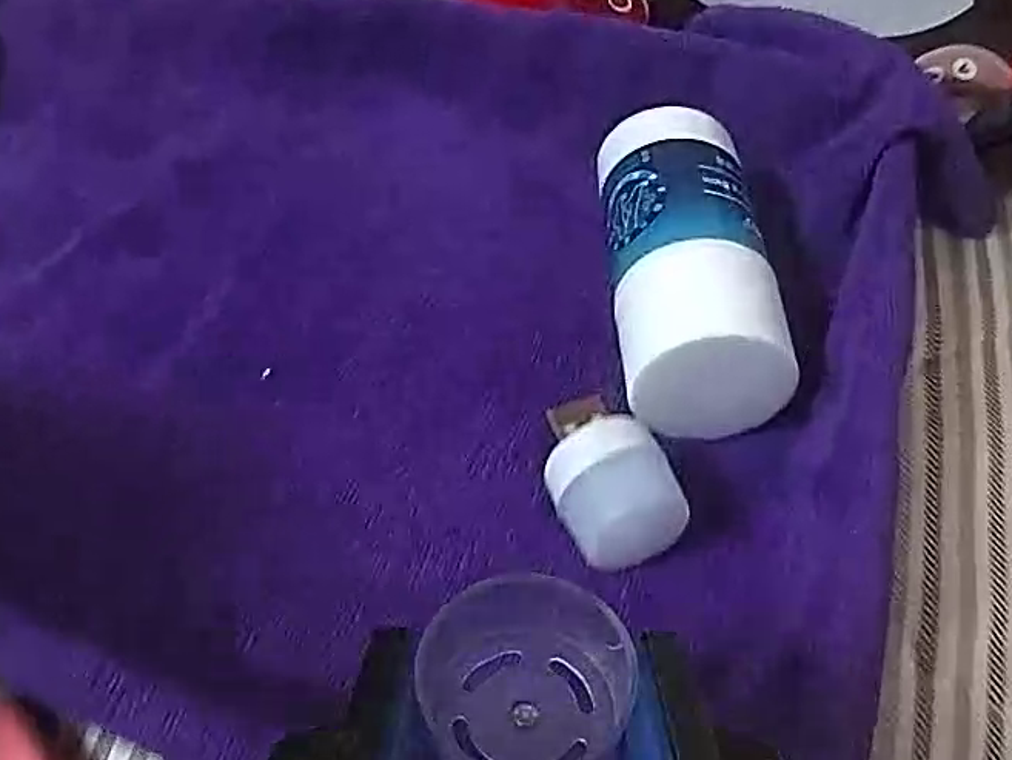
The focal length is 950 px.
(1) If the image were mirrored left to right before planning, on which side, left or right, would the purple towel seen at column 254, row 339 appear?
Solution: Right.
(2) If the camera rolled a full turn around its lens axis, which side of the image would the purple towel seen at column 254, row 339 be on, left or right?
Solution: Left.
